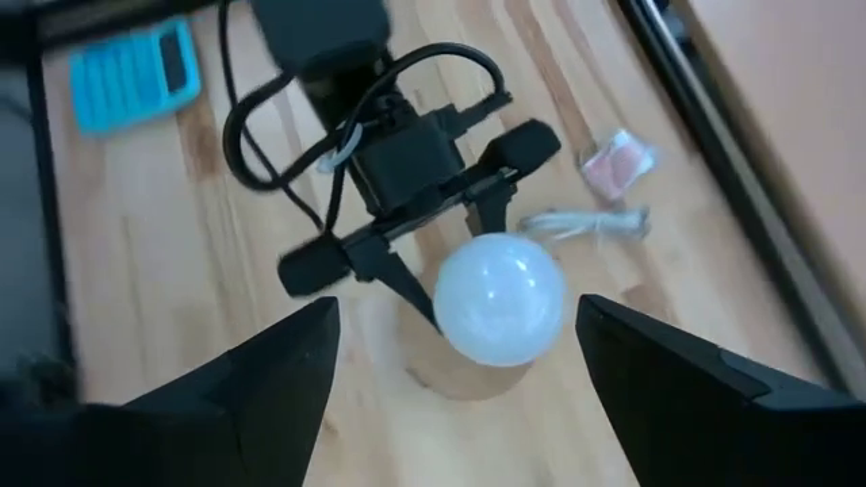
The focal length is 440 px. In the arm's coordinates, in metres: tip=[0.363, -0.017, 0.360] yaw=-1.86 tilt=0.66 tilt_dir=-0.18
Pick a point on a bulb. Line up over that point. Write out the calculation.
Bulb: at (499, 298)
Going straight down, the gripper lands at: (469, 364)
Gap right in the image: about 0.012 m
Gap up in the image: about 0.018 m
Image right, in the arm's axes = (cos(yaw), sin(yaw)) = (cos(-1.86), sin(-1.86)) = (-0.285, -0.958)
Image up, in the arm's axes = (-sin(yaw), cos(yaw)) = (0.958, -0.285)
Move = gap right * image right + gap up * image up = 0.012 * (-0.285, -0.958) + 0.018 * (0.958, -0.285) = (0.014, -0.017) m
Goal = tip + move = (0.363, -0.017) + (0.014, -0.017) = (0.377, -0.034) m
Length of the move = sqrt(0.014^2 + (-0.017)^2) = 0.022 m
Lined up before the move (within 0.02 m)? 0.022 >= 0.02, so no
